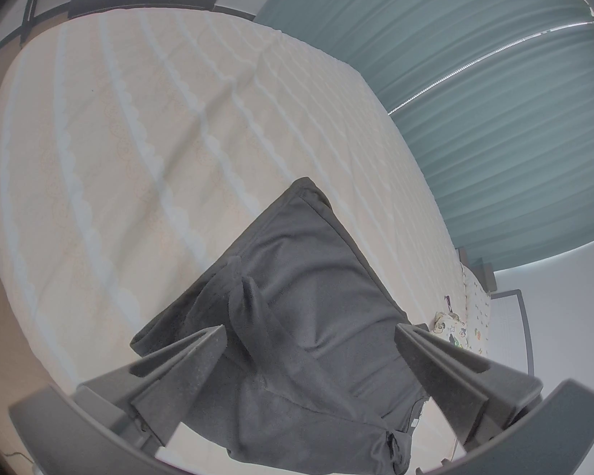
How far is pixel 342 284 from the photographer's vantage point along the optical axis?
24.6cm

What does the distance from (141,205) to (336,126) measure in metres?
0.42

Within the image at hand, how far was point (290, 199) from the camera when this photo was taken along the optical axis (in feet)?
0.77

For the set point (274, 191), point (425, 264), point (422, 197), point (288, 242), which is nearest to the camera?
point (288, 242)

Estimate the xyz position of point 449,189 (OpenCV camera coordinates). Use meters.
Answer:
(1.206, -0.387, 1.188)

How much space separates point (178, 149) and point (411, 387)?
0.57 meters

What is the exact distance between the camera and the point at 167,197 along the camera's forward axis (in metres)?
0.15

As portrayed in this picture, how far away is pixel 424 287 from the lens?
0.47 meters

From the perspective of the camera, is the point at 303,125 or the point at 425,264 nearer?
the point at 303,125

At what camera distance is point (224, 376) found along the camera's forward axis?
12.8 centimetres

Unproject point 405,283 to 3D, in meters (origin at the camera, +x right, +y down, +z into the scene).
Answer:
(0.254, 0.110, 0.393)

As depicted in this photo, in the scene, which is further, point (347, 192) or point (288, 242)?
point (347, 192)

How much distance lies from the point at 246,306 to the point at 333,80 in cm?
72.2

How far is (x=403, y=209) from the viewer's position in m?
0.51

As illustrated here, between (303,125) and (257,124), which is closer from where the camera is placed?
(257,124)

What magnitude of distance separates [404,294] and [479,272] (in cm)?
170.3

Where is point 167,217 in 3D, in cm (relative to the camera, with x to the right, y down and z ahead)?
(-11.6, -1.8, 15.0)

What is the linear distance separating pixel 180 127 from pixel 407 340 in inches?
10.51

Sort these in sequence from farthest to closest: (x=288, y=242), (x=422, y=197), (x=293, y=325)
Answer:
(x=422, y=197) → (x=288, y=242) → (x=293, y=325)

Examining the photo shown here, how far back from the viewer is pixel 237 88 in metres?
0.24

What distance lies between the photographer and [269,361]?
0.15 m

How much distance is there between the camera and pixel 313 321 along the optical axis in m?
0.20

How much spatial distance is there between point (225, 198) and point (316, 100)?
0.36 metres
